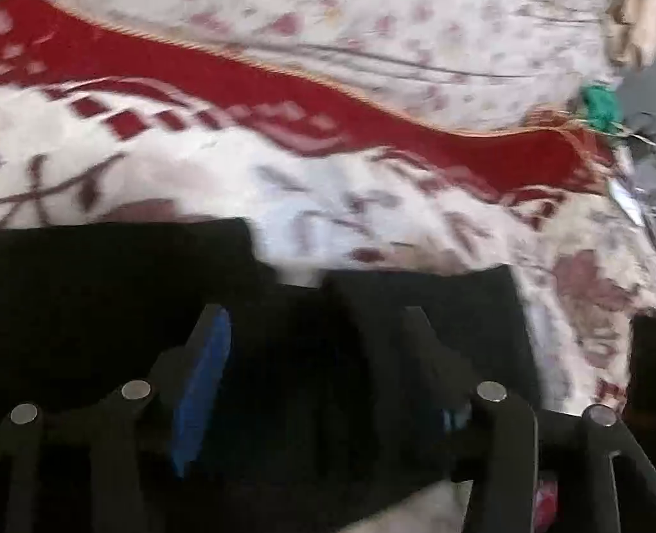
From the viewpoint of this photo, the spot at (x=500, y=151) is 564 mm away.
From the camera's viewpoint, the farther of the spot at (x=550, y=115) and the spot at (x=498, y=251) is the spot at (x=550, y=115).
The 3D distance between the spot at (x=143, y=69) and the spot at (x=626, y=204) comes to 739 mm.
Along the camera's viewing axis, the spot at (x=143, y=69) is 255 mm out.
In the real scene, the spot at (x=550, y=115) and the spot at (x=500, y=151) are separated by 145 mm, point to point.
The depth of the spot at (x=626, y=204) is 549 mm.
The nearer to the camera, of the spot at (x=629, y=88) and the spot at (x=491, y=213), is the spot at (x=491, y=213).
